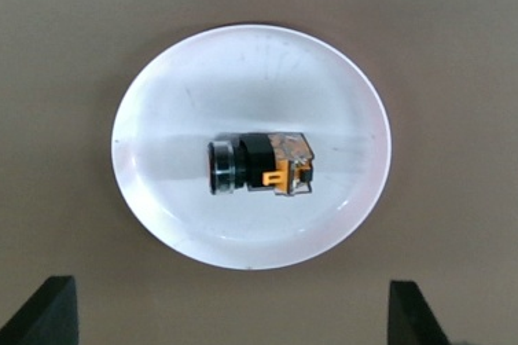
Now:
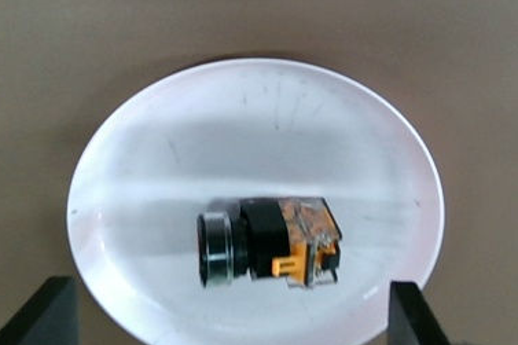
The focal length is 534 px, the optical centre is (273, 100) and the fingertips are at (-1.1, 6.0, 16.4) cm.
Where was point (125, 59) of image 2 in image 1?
[154, 28]
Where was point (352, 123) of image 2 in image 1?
[322, 75]
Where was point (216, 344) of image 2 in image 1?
[222, 248]
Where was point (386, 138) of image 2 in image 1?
[349, 87]
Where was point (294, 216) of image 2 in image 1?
[279, 144]
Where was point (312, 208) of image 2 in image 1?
[293, 139]
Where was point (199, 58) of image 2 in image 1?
[209, 25]
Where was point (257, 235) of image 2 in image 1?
[251, 154]
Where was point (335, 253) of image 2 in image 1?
[309, 169]
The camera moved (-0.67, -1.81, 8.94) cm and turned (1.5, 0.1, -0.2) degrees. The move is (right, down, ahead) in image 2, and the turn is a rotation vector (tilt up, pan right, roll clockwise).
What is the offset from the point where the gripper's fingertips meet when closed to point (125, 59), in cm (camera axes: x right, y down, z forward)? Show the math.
In image 1: (154, 28)
Lens distortion: small
With the camera's turn undone = (154, 28) rotated by (-1.5, -0.1, 0.2) degrees = (154, 42)
Parallax in x = 154 - 125 = 29 px
Pixels from centre = 154 - 273 = -119 px
Depth = (focal length × move right - pixels from centre × move ahead) / parallax = (534 × (-0.67) - (-119) × 8.94) / 29 = (-357.78 - (-1063.86)) / 29 = 706.08 / 29 = 24.3 cm
Right of the camera = (x - centre x) × depth / focal length = (125 - 273) × 24.3 / 534 = -6.7 cm
Down from the camera = (y - centre y) × depth / focal length = (59 - 100) × 24.3 / 534 = -1.9 cm
From the fingertips = (right, down, depth) - fingertips = (-6.7, -1.9, 24.3) - (-1.1, 6.0, 16.4) = (-5.6, -7.9, 7.9) cm
Between the fingers? no
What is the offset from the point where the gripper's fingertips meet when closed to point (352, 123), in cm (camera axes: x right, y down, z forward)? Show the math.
In image 1: (322, 75)
Lens distortion: small
With the camera's turn undone = (322, 75) rotated by (-1.5, -0.1, 0.2) degrees = (321, 89)
Parallax in y = 89 - 123 = -34 px
Pixels from centre = 89 - 100 = -11 px
Depth = (focal length × move down - pixels from centre × move ahead) / parallax = (534 × (-1.81) - (-11) × 8.94) / (-34) = (-966.54 - (-98.34)) / (-34) = -868.2 / (-34) = 25.5 cm
Right of the camera = (x - centre x) × depth / focal length = (352 - 273) × 25.5 / 534 = 3.8 cm
Down from the camera = (y - centre y) × depth / focal length = (123 - 100) × 25.5 / 534 = 1.1 cm
From the fingertips = (right, down, depth) - fingertips = (3.8, 1.1, 25.5) - (-1.1, 6.0, 16.4) = (4.9, -4.9, 9.1) cm
Between the fingers? no
